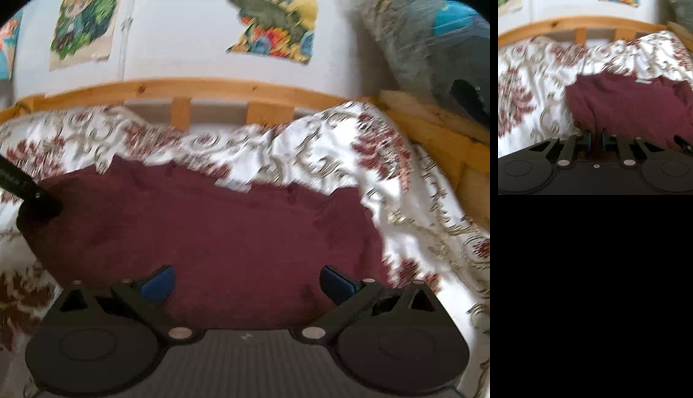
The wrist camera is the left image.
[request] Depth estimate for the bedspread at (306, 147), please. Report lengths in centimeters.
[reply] 41.0 centimeters.
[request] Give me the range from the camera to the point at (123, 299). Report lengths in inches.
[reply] 2.9 inches.
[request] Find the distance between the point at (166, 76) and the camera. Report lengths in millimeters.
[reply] 516 millimeters.
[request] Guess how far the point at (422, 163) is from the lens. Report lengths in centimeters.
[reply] 36.5 centimeters.
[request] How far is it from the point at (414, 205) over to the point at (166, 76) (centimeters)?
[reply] 65.3 centimeters.
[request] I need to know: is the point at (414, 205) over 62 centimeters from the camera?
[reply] No.
